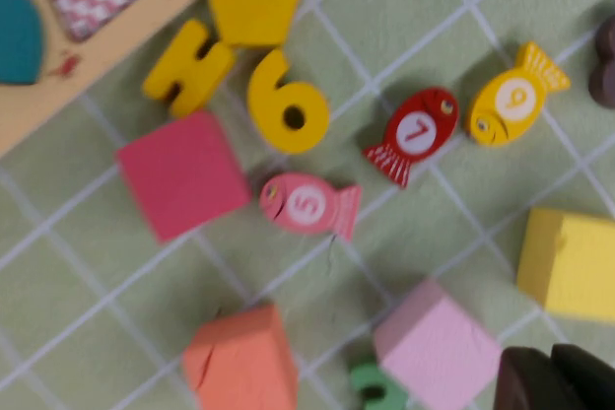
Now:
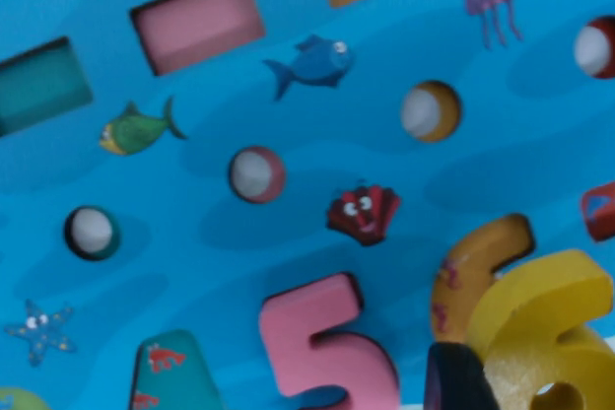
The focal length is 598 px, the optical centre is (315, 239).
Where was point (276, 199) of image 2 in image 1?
out of view
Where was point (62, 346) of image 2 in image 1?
out of view
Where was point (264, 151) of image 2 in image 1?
out of view
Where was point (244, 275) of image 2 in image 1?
out of view
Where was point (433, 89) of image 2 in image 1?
out of view
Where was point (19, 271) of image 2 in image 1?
out of view
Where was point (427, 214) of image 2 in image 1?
out of view
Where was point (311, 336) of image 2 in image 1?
out of view
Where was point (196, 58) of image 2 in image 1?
out of view
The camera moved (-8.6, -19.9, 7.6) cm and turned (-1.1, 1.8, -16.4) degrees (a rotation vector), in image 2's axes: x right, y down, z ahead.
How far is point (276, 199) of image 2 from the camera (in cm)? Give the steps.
Match in image 1: out of view, so can't triangulate
Depth ≈ 12.7 cm
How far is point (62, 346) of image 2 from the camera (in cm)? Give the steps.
Match in image 1: out of view, so can't triangulate
Depth ≈ 13.4 cm
